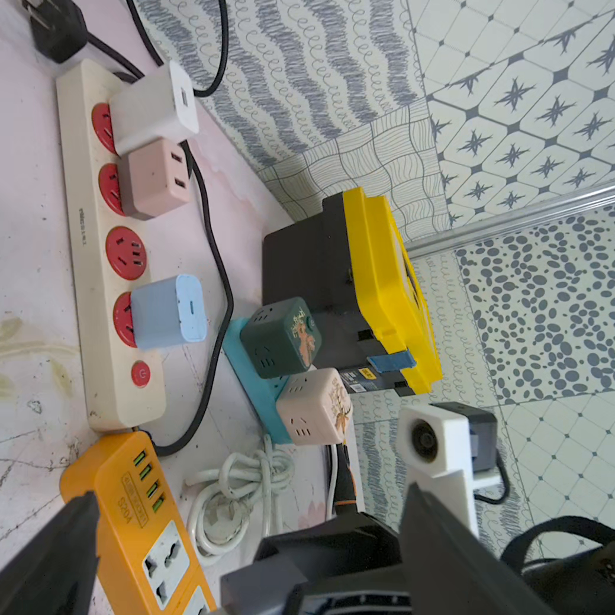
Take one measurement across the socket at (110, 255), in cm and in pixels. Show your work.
Actual span: about 24.9 cm
Edges: (90, 60), (129, 427)
Apparent span = sqrt((129 - 90)^2 + (427 - 60)^2) = 369 px
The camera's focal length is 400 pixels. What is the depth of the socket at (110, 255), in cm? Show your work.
Distance = focal length * actual span / apparent span = 400 * 24.9 / 369 = 27.0 cm
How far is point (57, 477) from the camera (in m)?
0.235
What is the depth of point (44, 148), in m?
0.283
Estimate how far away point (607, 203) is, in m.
0.759
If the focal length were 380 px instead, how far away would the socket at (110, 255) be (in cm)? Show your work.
Distance = focal length * actual span / apparent span = 380 * 24.9 / 369 = 25.6 cm
